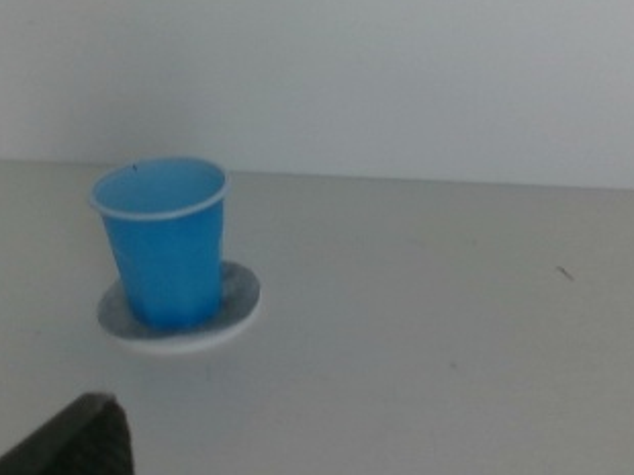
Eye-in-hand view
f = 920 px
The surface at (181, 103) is 0.051 m above the work surface.
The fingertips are 0.203 m off the work surface.
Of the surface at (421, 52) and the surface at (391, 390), the surface at (421, 52) is higher.
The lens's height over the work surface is 0.287 m.
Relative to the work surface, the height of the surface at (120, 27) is 0.106 m.
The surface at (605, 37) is 0.107 m above the work surface.
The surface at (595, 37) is 0.107 m above the work surface.
